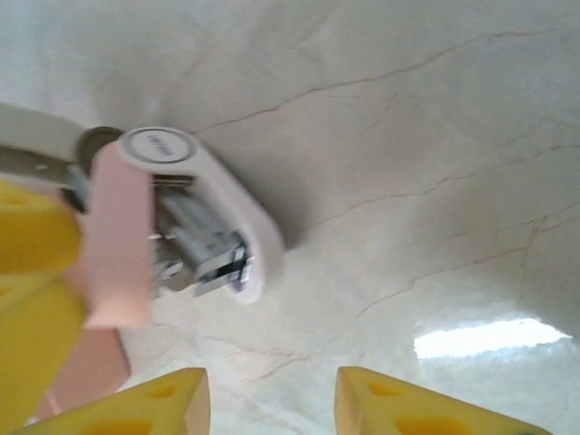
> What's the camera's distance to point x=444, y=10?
88 mm
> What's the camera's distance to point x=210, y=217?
125 mm
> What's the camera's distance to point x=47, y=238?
104 mm
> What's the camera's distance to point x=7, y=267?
101 mm
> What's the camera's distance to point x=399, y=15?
93 mm
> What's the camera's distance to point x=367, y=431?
66 mm
